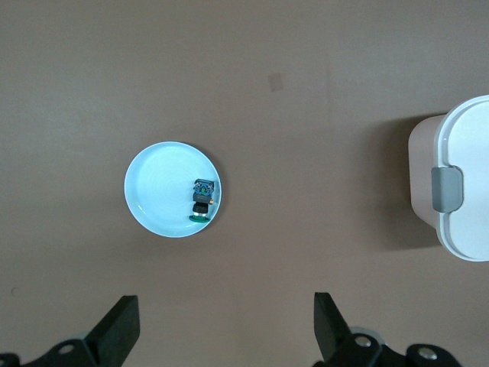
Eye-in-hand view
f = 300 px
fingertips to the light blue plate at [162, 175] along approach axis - 41.0 cm
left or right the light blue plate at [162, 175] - left
